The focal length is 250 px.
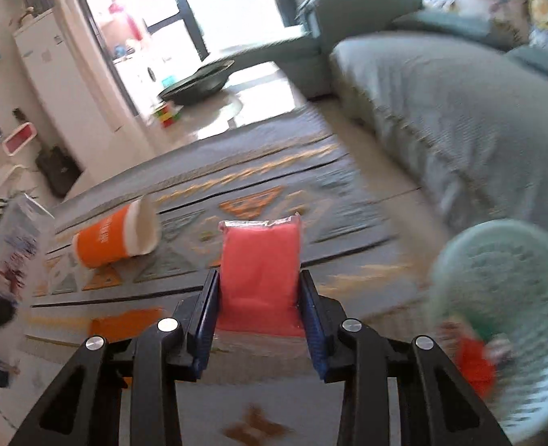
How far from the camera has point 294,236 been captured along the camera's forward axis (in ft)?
0.38

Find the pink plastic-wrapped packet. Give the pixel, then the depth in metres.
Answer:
(260, 267), 0.107 metres

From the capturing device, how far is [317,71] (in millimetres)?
1180

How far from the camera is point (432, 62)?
0.44 meters

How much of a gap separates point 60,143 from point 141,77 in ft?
5.05

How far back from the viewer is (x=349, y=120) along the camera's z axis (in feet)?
3.64

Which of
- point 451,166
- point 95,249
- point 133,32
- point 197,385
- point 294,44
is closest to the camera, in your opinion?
point 197,385

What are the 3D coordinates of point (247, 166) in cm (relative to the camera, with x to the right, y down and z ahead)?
(-3.6, -7.7, 33.5)

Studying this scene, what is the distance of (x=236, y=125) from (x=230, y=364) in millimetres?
410

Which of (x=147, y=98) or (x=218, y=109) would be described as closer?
(x=218, y=109)

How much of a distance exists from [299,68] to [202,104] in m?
0.80

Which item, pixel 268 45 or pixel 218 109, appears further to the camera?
pixel 268 45

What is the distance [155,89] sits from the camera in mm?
2876

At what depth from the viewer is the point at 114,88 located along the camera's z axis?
1.88 meters

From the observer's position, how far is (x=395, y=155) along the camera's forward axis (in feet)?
2.60

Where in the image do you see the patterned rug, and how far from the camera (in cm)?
(262,194), 28.3 cm

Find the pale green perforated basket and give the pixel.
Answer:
(520, 320)

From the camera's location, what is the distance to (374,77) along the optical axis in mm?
709

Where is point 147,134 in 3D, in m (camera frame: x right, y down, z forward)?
(-0.360, -0.252, 0.615)

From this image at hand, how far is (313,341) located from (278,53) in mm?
1397
